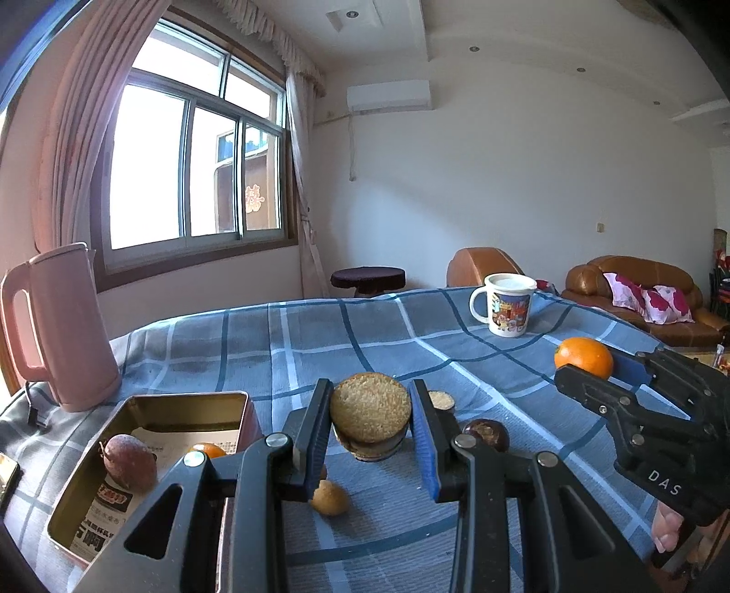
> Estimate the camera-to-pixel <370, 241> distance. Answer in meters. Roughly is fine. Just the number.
2.6
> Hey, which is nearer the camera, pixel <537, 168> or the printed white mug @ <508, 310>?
printed white mug @ <508, 310>
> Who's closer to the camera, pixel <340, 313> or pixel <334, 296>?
pixel <340, 313>
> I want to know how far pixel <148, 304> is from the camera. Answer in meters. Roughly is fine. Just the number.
1.0
